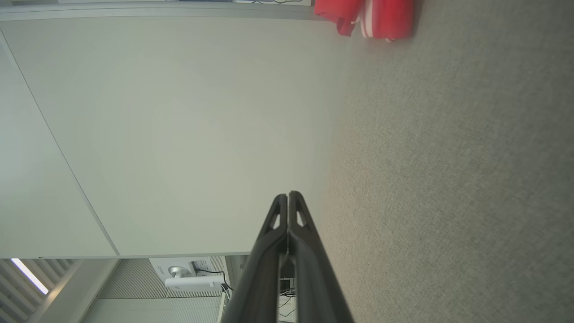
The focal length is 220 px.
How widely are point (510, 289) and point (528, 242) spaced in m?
0.03

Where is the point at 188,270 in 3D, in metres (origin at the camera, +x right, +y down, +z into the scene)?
(-0.626, 0.564, 1.395)

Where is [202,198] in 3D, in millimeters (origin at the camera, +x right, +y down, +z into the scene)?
(-354, 74, 920)

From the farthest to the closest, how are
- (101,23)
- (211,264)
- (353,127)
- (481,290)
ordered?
(211,264) > (101,23) > (353,127) > (481,290)

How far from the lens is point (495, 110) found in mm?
121

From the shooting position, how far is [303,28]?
2.047ft

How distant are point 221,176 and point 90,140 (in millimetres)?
467

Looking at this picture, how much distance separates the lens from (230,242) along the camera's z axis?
106.3 cm

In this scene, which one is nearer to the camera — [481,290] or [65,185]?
[481,290]

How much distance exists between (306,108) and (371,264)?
0.59 meters

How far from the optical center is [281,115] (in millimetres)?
753

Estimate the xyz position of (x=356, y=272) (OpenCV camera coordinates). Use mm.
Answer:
(96, 127, 305)

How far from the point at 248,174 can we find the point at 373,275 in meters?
0.68

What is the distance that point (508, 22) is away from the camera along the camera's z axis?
11.0 cm

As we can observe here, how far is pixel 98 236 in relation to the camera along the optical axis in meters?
0.98

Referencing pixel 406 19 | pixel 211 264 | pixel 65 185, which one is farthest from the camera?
pixel 211 264

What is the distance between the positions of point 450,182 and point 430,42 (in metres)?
0.11

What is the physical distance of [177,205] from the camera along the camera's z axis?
93.1 cm

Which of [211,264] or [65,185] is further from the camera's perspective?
[211,264]

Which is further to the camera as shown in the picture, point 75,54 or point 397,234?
point 75,54

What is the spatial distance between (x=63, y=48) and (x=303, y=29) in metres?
0.71

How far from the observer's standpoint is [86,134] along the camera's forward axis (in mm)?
753

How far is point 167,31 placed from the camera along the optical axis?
24.16 inches
